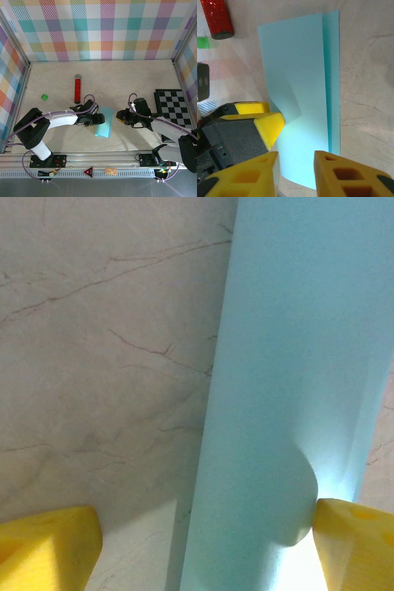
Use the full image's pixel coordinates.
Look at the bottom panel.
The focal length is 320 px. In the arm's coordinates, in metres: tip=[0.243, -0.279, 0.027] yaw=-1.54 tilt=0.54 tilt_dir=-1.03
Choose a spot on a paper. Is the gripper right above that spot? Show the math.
Paper: pixel (302, 361)
Going straight down, the gripper lands at: (196, 512)
Offset right in the picture ~ 0.023 m
Offset up in the picture ~ 0.044 m
Picture right, in the arm's axes = (cos(yaw), sin(yaw)) = (cos(-1.54), sin(-1.54)) = (0.031, -1.000)
Picture up, in the arm's axes = (-sin(yaw), cos(yaw)) = (1.000, 0.031)
Move = offset right * picture right + offset up * picture up = 0.023 * (0.031, -1.000) + 0.044 * (1.000, 0.031) = (0.045, -0.022) m
New position = tip + move = (0.243, -0.279) + (0.045, -0.022) = (0.288, -0.301) m
Distance to move = sqrt(0.045**2 + (-0.022)**2) = 0.050 m
Lined up (within 0.02 m)? 0.050 >= 0.02, so no
